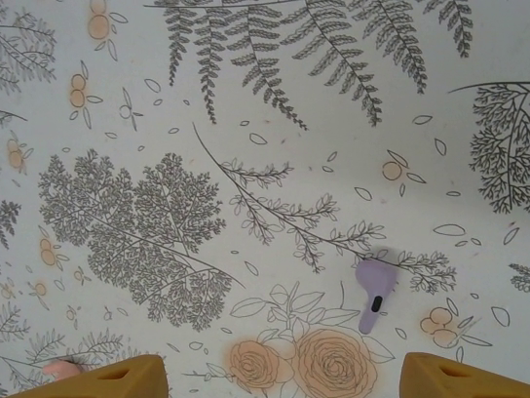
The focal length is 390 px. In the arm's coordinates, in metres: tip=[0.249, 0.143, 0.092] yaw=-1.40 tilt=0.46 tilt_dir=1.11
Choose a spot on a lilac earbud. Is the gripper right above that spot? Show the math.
Lilac earbud: at (376, 275)
Where the gripper would land: (352, 279)
Offset right in the picture ≈ 0.012 m
Offset up in the picture ≈ 0.006 m
Picture right, in the arm's axes = (cos(yaw), sin(yaw)) = (cos(-1.40), sin(-1.40)) = (0.170, -0.985)
Picture up, in the arm's axes = (-sin(yaw), cos(yaw)) = (0.985, 0.170)
Move = offset right · picture right + offset up · picture up = 0.012 · (0.170, -0.985) + 0.006 · (0.985, 0.170) = (0.008, -0.011) m
New position = tip + move = (0.249, 0.143) + (0.008, -0.011) = (0.257, 0.132) m
Distance to move = √(0.008² + (-0.011)²) = 0.014 m
Lined up (within 0.02 m)? 0.014 < 0.02, so yes
